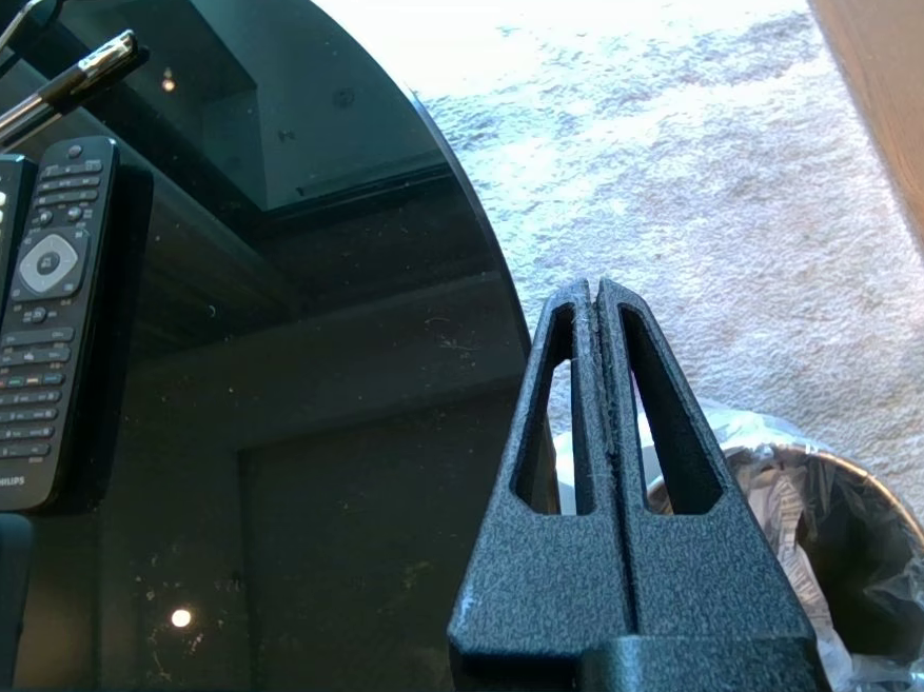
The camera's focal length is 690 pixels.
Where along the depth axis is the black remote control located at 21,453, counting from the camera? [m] 0.330
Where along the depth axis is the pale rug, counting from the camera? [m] 0.874
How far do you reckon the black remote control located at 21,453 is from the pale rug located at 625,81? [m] 0.760
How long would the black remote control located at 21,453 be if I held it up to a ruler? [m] 0.203
